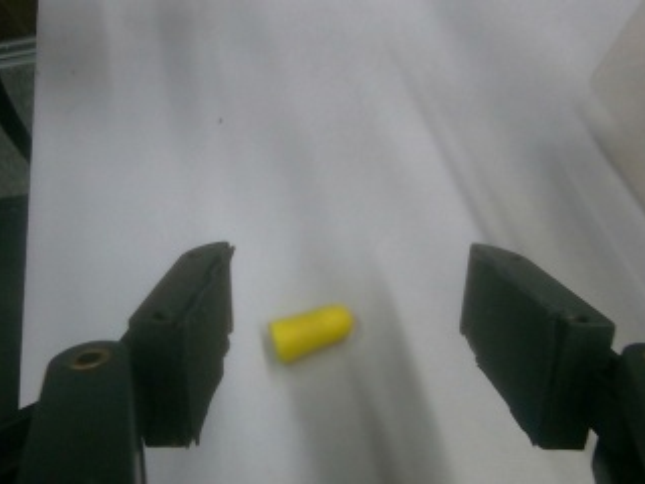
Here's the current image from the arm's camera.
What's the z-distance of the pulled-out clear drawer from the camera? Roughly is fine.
I can't find the pulled-out clear drawer in this picture.
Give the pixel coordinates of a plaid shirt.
This photo doesn't show any plaid shirt.
Find a small yellow cap. Give the pixel, then the depth in millimetres.
(311, 333), 130 millimetres
Distance of the spot at (210, 279) from the lens? Roughly is fine.
Maybe 81 millimetres.
How far into the scene is the spot at (313, 319), counting from the camera? Roughly is fine.
I'd say 132 millimetres.
